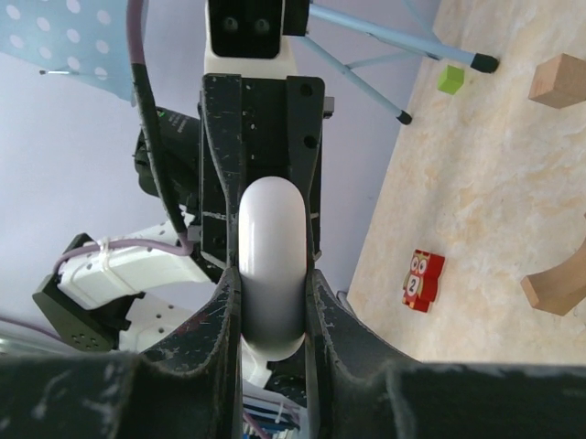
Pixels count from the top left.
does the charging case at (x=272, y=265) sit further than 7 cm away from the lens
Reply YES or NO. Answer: YES
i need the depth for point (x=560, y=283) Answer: 27 cm
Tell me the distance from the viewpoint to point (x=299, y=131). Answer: 21 cm
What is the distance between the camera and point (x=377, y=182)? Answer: 82 cm
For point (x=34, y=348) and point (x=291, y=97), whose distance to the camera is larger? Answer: Point (x=34, y=348)
